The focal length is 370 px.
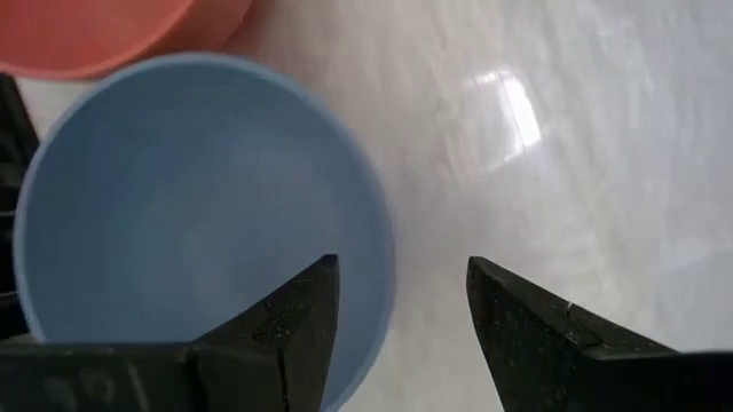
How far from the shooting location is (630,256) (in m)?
0.179

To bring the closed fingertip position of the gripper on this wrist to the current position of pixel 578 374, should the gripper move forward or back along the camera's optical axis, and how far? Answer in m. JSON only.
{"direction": "back", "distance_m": 0.053}

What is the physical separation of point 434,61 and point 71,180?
17.2 centimetres

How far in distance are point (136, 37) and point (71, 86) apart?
6.1cm

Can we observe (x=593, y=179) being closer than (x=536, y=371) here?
No

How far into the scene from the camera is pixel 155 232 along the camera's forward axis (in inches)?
7.22

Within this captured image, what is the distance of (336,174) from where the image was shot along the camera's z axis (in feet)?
0.569

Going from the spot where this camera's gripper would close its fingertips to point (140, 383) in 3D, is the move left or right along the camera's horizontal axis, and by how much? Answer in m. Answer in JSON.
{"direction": "left", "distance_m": 0.032}

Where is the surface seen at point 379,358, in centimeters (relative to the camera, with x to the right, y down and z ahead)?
(0.6, 8.2, 20.1)

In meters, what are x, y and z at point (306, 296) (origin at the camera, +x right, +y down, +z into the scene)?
(-0.013, 0.019, 0.077)

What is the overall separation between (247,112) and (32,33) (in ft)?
0.358

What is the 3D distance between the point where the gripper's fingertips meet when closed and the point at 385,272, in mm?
32

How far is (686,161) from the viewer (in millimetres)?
172

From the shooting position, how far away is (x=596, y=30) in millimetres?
175

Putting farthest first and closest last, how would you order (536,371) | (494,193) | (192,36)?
(494,193), (192,36), (536,371)

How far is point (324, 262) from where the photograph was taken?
0.099 m

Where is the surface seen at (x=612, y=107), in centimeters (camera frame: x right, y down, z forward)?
(11.7, -4.9, 17.6)

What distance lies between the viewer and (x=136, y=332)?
171 millimetres

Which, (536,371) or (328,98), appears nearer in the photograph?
(536,371)

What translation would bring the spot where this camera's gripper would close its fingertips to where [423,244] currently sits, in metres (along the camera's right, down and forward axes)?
(0.018, 0.001, 0.085)

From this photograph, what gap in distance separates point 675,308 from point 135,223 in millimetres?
264

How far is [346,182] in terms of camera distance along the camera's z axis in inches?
6.73

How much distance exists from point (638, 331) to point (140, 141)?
0.252 metres

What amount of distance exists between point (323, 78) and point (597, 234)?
16.1cm

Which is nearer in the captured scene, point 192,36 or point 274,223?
point 192,36

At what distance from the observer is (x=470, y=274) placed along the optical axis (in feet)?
0.328

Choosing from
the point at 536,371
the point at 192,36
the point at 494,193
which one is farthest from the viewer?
the point at 494,193
